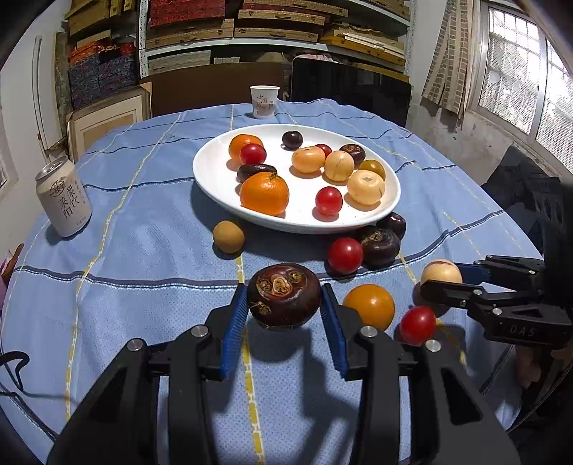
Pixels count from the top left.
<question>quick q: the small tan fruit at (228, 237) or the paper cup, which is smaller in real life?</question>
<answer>small tan fruit</answer>
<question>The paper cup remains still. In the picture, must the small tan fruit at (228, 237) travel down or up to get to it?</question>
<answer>up</answer>
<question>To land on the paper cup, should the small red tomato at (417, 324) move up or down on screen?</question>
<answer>up</answer>
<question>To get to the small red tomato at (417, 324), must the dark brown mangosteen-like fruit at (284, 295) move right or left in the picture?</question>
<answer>right</answer>
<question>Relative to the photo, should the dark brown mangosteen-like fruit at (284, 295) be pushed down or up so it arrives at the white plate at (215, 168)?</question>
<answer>up</answer>
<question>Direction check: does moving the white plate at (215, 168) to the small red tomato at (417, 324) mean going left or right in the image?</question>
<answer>right</answer>
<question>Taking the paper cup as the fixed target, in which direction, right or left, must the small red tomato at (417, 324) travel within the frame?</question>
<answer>left</answer>
